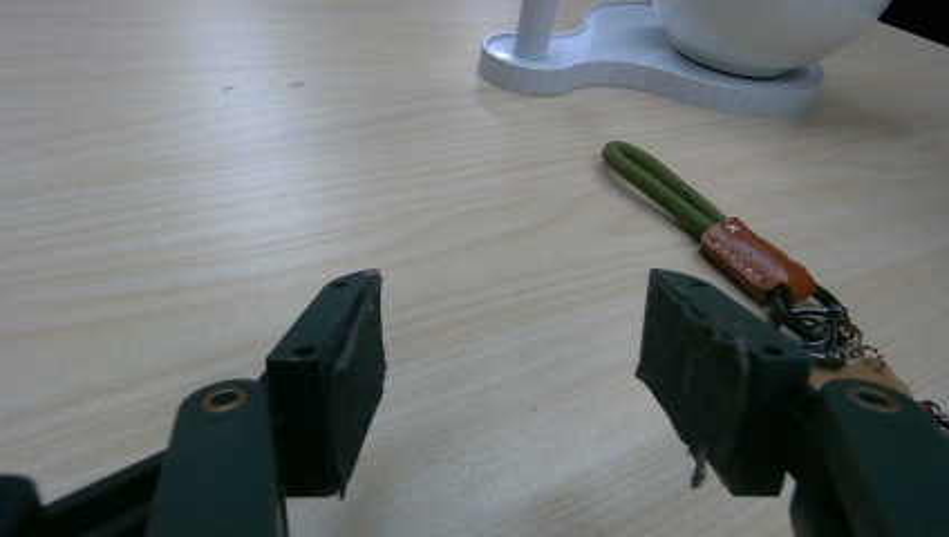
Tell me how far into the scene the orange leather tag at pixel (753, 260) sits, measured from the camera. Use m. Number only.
0.176

